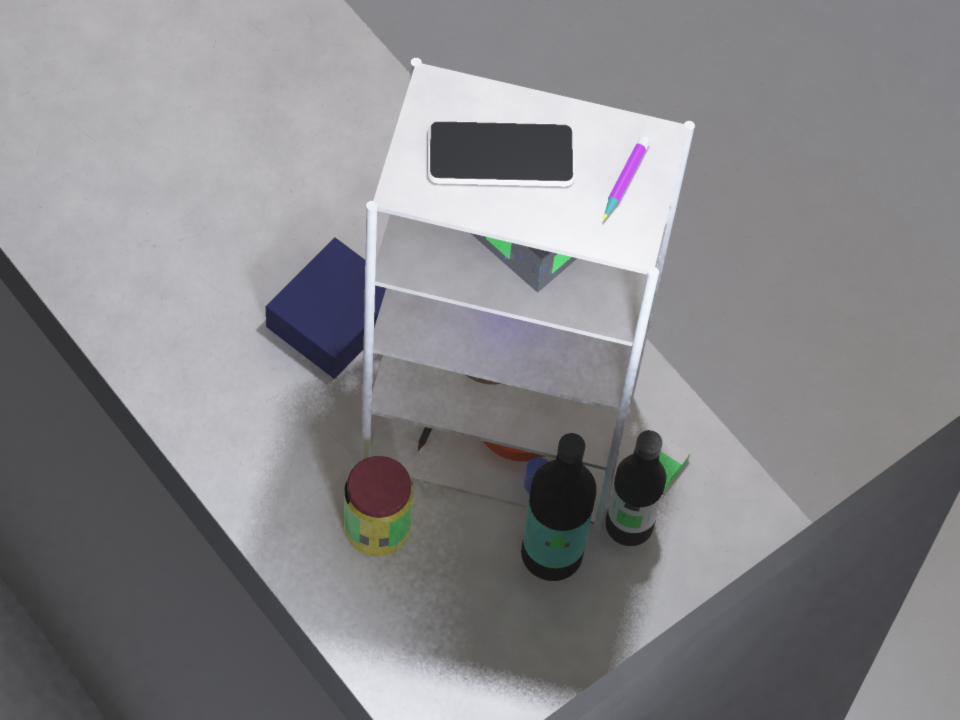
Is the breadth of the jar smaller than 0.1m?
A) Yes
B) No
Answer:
A) Yes
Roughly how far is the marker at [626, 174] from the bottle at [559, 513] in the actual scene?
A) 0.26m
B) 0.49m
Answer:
B) 0.49m
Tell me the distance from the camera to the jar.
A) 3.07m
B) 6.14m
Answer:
A) 3.07m
